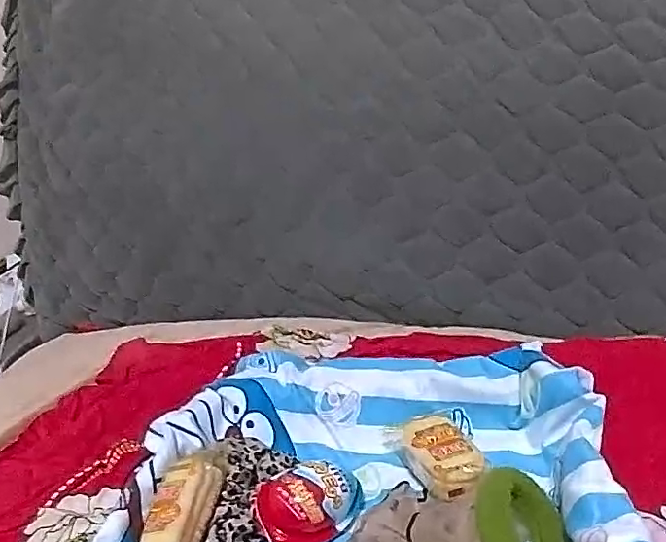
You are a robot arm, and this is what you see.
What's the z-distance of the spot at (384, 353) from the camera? 0.579 meters
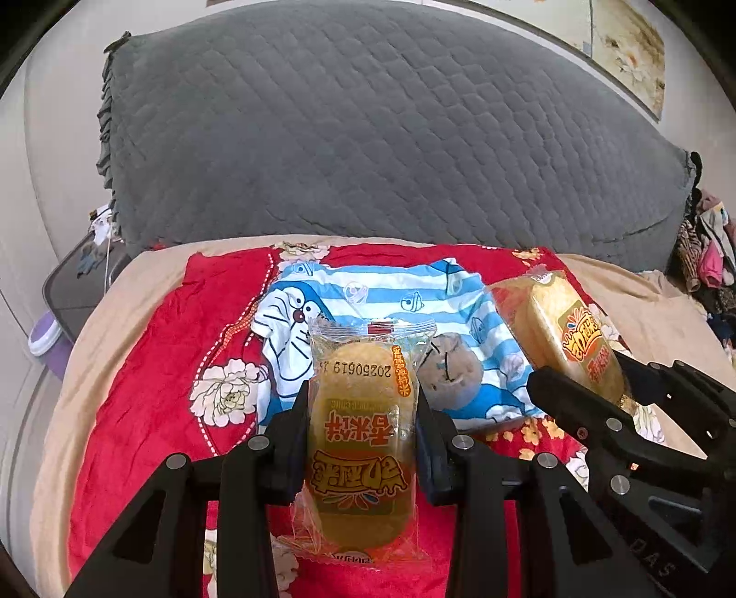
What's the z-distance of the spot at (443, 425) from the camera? 0.088 meters
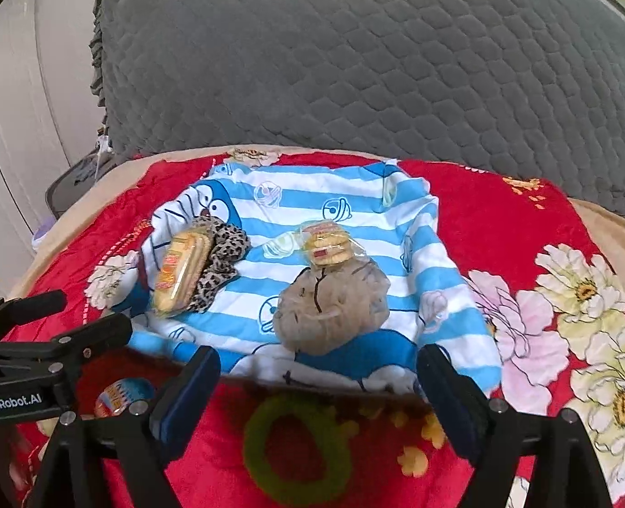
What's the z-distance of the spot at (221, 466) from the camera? 0.148 meters
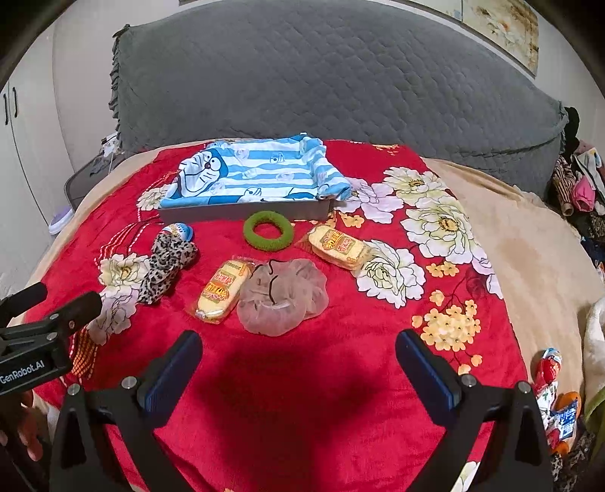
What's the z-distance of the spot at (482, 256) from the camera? 0.290 meters
